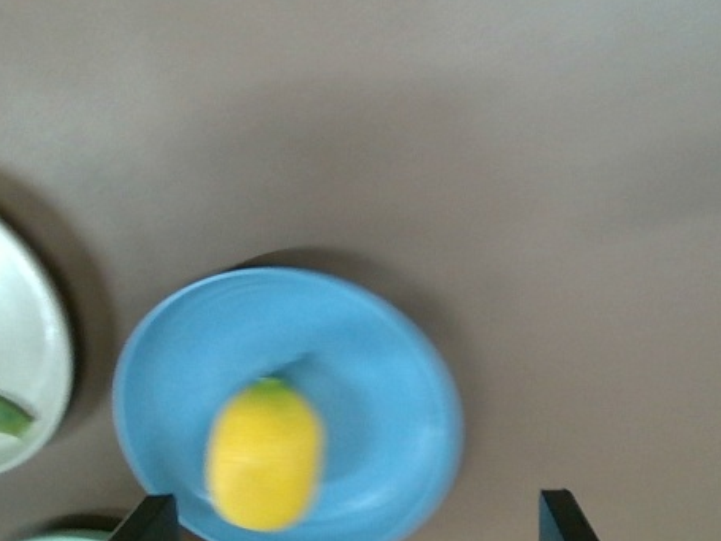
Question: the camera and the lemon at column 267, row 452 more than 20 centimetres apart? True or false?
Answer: True

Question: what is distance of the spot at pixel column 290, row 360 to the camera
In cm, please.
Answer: 36.4 centimetres

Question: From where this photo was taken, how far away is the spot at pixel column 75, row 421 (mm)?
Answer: 411 millimetres

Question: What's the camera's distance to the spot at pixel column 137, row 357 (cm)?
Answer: 35.8 centimetres

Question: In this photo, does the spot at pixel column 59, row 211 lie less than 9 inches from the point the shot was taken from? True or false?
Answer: False

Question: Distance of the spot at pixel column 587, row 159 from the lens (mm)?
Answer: 313 millimetres

